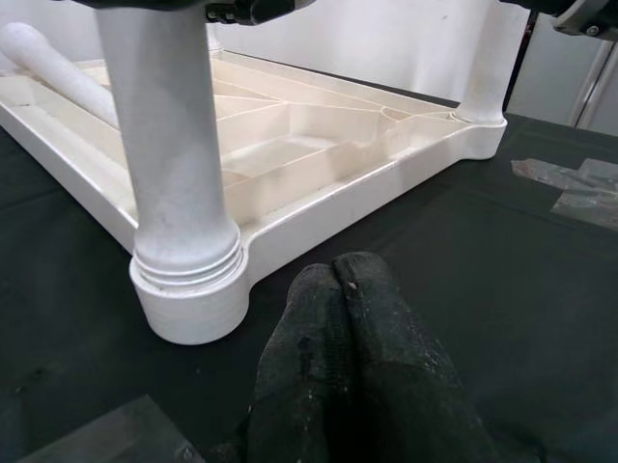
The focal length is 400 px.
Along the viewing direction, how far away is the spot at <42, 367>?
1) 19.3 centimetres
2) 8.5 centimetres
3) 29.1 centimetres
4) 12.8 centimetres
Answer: 4) 12.8 centimetres
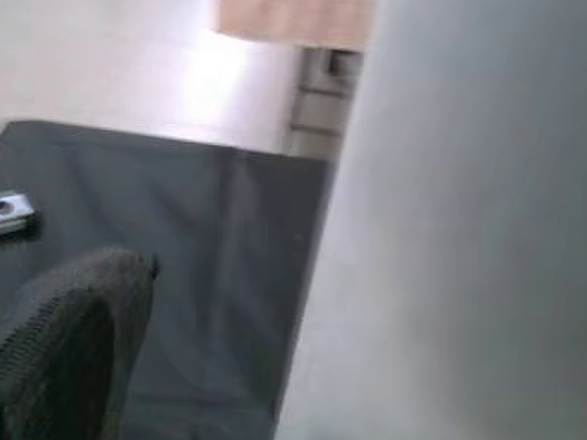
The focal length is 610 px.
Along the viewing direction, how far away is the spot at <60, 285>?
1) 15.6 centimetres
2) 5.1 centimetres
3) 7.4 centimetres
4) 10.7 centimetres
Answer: 3) 7.4 centimetres
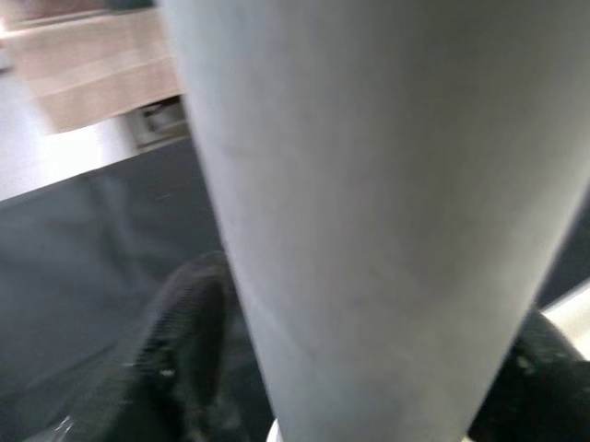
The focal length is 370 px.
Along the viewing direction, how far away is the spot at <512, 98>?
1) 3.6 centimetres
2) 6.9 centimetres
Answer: 1) 3.6 centimetres
